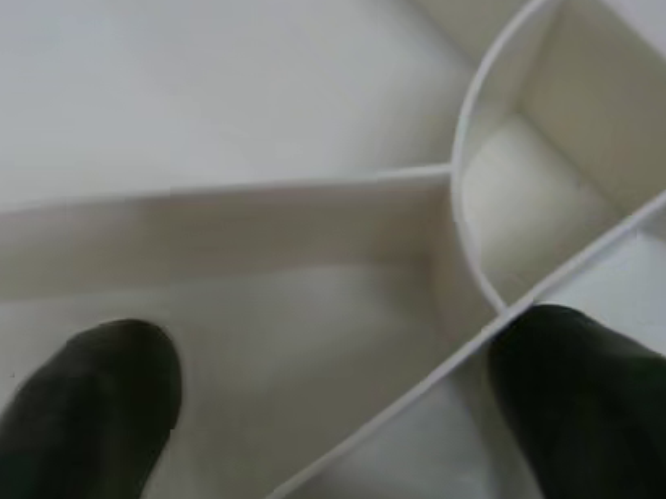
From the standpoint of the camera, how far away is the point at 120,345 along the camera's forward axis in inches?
3.17

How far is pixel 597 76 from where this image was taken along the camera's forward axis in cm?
9.9

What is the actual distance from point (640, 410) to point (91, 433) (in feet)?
0.19

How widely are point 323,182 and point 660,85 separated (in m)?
0.04

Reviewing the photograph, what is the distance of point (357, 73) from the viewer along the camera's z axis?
0.478ft

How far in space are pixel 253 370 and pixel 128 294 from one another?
25mm

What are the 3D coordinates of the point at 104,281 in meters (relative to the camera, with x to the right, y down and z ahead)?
(-0.037, 0.005, 0.105)

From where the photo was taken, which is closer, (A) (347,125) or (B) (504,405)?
(B) (504,405)

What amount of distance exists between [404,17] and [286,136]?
0.03 m

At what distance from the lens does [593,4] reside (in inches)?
3.56

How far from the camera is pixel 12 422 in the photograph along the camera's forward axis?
62 millimetres

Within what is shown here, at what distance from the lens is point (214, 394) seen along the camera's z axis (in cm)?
10.6

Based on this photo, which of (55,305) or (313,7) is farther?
(313,7)

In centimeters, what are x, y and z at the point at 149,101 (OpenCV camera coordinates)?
(-4.0, -3.2, 14.5)

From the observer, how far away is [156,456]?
98 mm

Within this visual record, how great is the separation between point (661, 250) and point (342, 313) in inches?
2.16

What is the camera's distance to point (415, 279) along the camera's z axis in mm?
112

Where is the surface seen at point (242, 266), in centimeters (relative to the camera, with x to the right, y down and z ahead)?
(-1.5, 0.3, 10.7)

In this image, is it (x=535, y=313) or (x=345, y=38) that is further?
(x=345, y=38)

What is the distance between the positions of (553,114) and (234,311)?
6.4 centimetres

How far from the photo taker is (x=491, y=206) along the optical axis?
0.12 m
